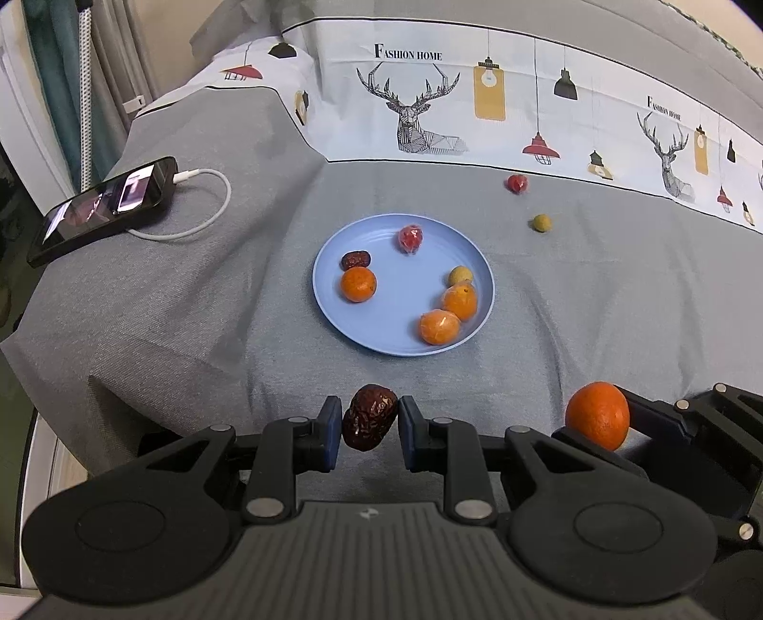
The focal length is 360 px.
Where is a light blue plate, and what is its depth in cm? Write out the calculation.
Location: (411, 283)
Edges: (313, 285), (494, 285)
Apparent size = 494 - 313 = 181 px
Actual size ~ 20.0 cm
Distance = focal length * actual size / apparent size = 360 * 20.0 / 181 = 39.8 cm
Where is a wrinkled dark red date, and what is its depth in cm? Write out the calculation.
Location: (372, 412)
Edges: (353, 448), (384, 387)
Apparent size = sqrt((384 - 353)**2 + (448 - 387)**2) = 68 px
Actual size ~ 2.8 cm
Distance = focal length * actual size / apparent size = 360 * 2.8 / 68 = 14.8 cm
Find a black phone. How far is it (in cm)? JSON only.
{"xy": [128, 201], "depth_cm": 22.6}
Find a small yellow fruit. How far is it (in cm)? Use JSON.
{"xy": [459, 274], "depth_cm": 38.8}
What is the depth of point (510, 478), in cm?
8.4
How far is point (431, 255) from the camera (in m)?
0.423
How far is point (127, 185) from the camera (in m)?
0.238
